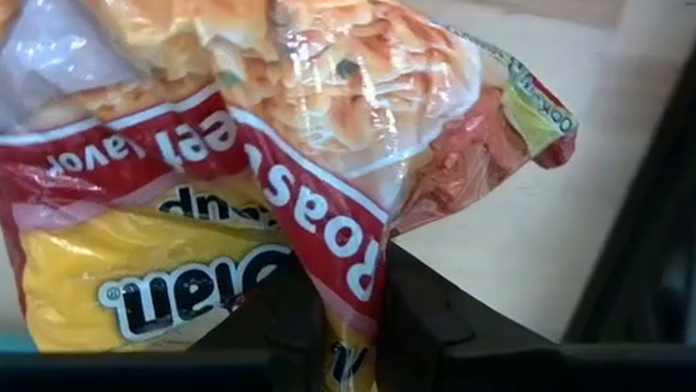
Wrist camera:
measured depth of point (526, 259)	17.3 centimeters
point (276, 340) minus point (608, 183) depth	-10.3 centimeters
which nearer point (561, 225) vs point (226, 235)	Point (226, 235)
